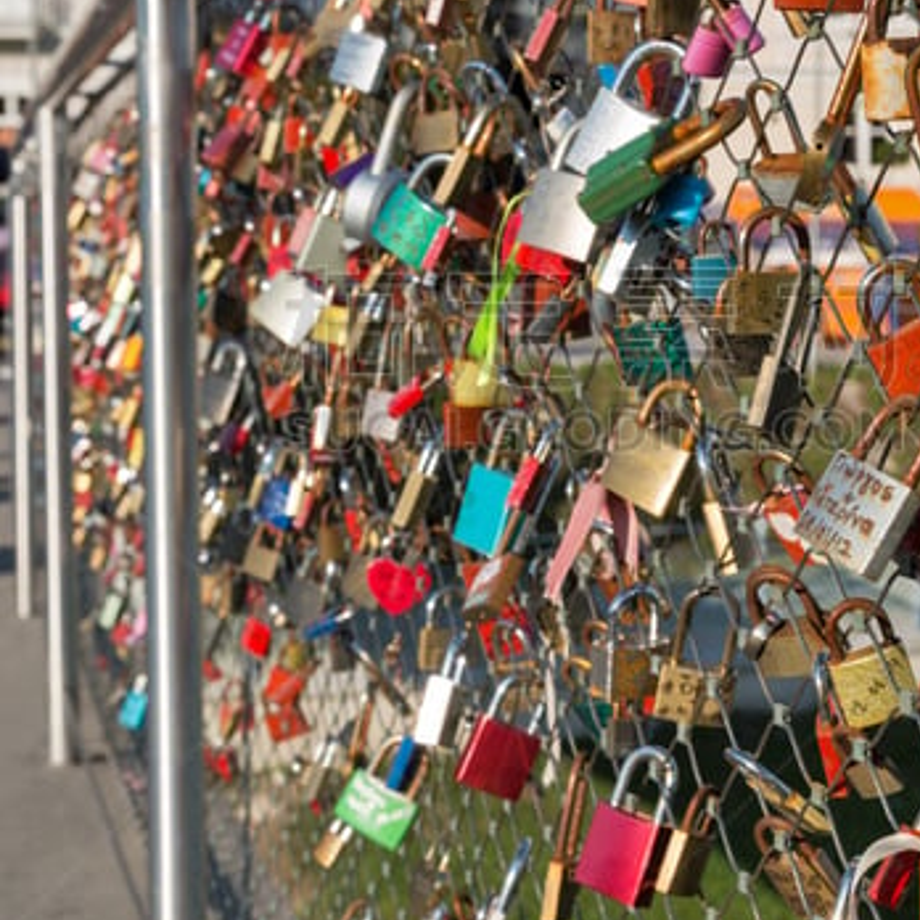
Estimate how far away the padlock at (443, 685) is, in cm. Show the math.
Edge pixels: (463, 632), (429, 752)
True size ≈ 7.7 cm
Size in pixels = √((463 − 429)² + (752 − 632)²) = 125 px
Focal length ≈ 2050 px
Depth = focal length × true size / size in pixels = 2050 × 7.7 / 125 = 126.3 cm
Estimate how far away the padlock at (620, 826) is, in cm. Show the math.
Edge pixels: (651, 746), (608, 900)
True size ≈ 7.0 cm
Size in pixels = √((651 − 608)² + (900 − 746)²) = 160 px
Depth = focal length × true size / size in pixels = 2050 × 7.0 / 160 = 89.7 cm
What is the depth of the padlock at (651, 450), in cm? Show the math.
Edge pixels: (682, 379), (630, 508)
True size ≈ 5.9 cm
Size in pixels = √((682 − 630)² + (508 − 379)²) = 139 px
Depth = focal length × true size / size in pixels = 2050 × 5.9 / 139 = 87.0 cm
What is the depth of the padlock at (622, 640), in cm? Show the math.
Edge pixels: (640, 583), (616, 711)
True size ≈ 6.1 cm
Size in pixels = √((640 − 616)² + (711 − 583)²) = 130 px
Depth = focal length × true size / size in pixels = 2050 × 6.1 / 130 = 96.2 cm
